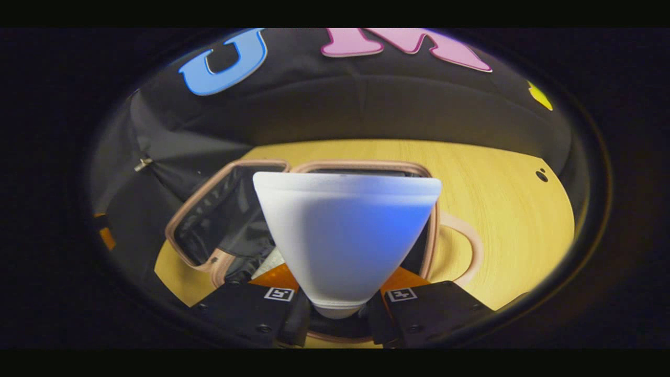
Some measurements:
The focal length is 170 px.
- Compute the depth difference, the spot at 337,71 minus the tube at 347,236. In millimetres, please. Reply in plain English.
- Around 205 millimeters, I think.
- Compute the depth difference, the spot at 350,111 minus the suitcase at 361,166. In millimetres, please. Reply in plain English.
- Around 97 millimeters, I think.
- Compute the depth difference, the spot at 382,137 minus the spot at 225,256. In millimetres, please. Reply in plain English.
- Around 251 millimeters, I think.
- Compute the depth difference, the spot at 212,152 minus the spot at 413,198. In millimetres, please. Reply in plain English.
- Around 490 millimeters, I think.
- How far away does the spot at 359,274 sit from the point where this was shot? In millimetres, please. Reply in plain English.
- Depth: 64 millimeters.
